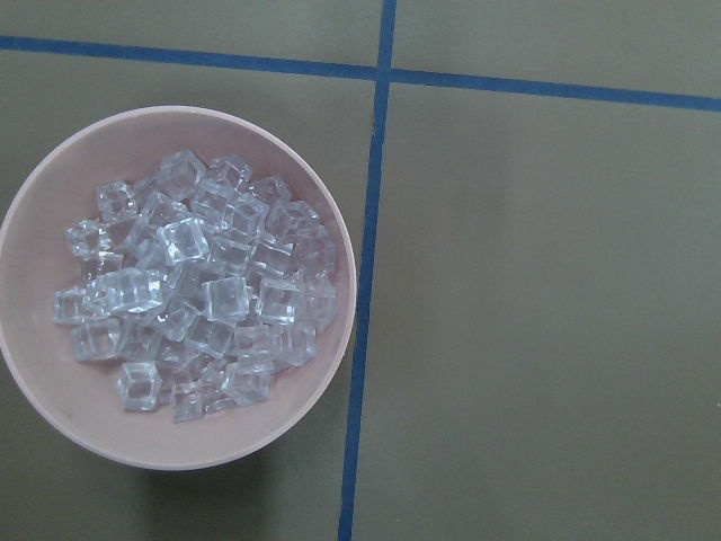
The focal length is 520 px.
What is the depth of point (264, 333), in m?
0.33
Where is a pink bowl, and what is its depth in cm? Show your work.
Location: (73, 393)
Endpoints: (177, 106), (177, 469)
Span in the image = 469 - 106 = 363 px
True span ≈ 20.0 cm
Depth = focal length * true span / span in the image = 520 * 20.0 / 363 = 28.7 cm
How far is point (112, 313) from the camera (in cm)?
33.2
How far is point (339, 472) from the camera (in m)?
0.39
